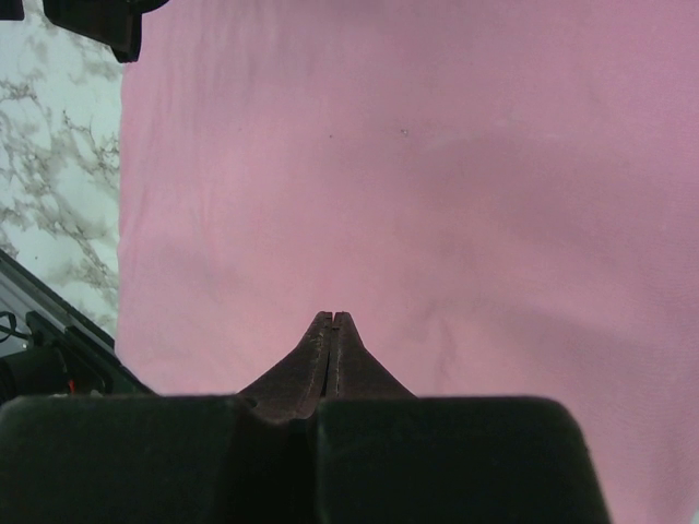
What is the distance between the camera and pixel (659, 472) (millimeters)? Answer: 194 mm
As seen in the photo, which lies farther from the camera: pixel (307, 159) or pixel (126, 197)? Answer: pixel (126, 197)
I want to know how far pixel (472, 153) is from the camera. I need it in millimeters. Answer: 217 mm
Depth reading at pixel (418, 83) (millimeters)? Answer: 227 mm
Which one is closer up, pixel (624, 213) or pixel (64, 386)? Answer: pixel (624, 213)
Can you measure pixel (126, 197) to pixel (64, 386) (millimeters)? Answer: 276 mm
